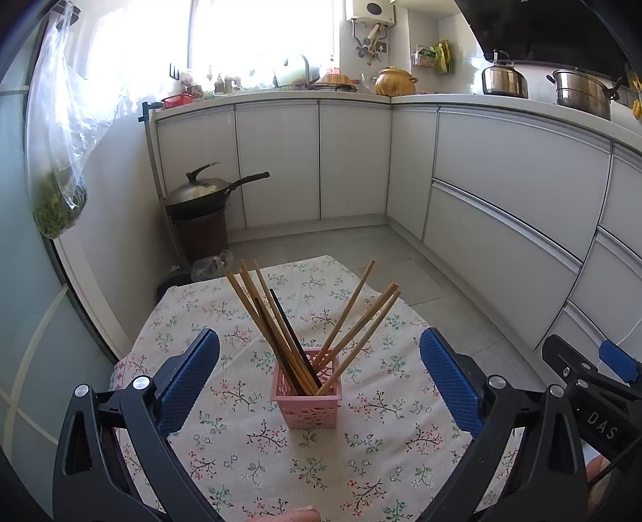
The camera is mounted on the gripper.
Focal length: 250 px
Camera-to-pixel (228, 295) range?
The depth of pixel (228, 295) is 52.1 cm.
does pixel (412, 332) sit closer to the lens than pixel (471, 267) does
Yes.
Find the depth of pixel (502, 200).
The distance between the lens and pixel (502, 200) is 61.4 cm.
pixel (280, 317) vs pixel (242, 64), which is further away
In terms of distance to the camera, between pixel (280, 317) and pixel (242, 64) the larger belongs to pixel (242, 64).
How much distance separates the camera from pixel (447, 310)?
From the lens, pixel (447, 310) is about 85.2 cm away.
